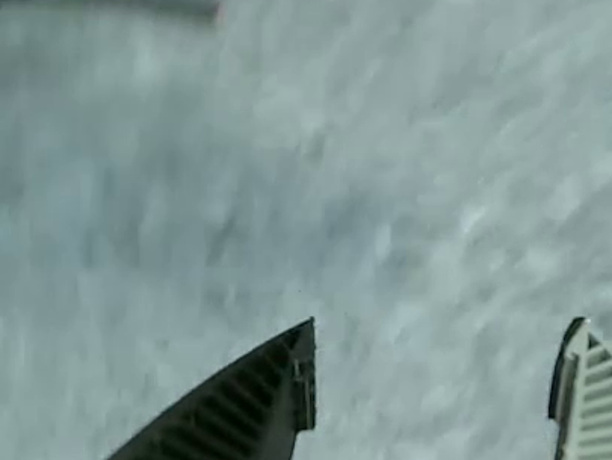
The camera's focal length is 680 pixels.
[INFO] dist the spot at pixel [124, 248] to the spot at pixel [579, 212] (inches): 4
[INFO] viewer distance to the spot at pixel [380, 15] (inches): 6
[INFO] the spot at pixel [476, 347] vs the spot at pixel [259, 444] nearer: spot at pixel [259, 444]
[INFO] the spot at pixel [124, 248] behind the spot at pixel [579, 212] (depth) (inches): 1
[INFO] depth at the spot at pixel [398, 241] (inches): 6
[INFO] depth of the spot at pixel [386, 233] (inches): 6
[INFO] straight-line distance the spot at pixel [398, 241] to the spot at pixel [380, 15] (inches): 2
